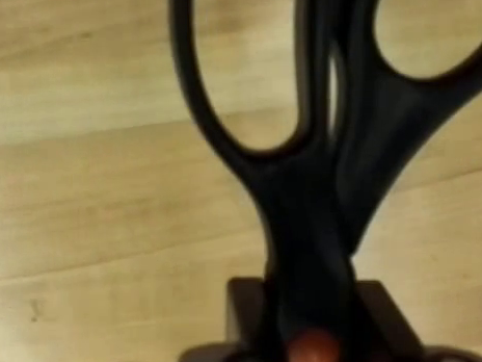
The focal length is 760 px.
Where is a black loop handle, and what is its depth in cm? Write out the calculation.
Location: (396, 106)
Opposite edges: (337, 0), (460, 107)
Span in pixels = sqrt((460 - 337)**2 + (107 - 0)**2) = 163 px
Physical span ~ 3.3 cm
Depth = focal length * physical span / span in pixels = 760 * 3.3 / 163 = 15.4 cm
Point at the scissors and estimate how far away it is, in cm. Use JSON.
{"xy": [318, 182], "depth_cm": 15.1}
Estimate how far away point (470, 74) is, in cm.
15.2
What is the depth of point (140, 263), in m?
0.29
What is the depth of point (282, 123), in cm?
26.6
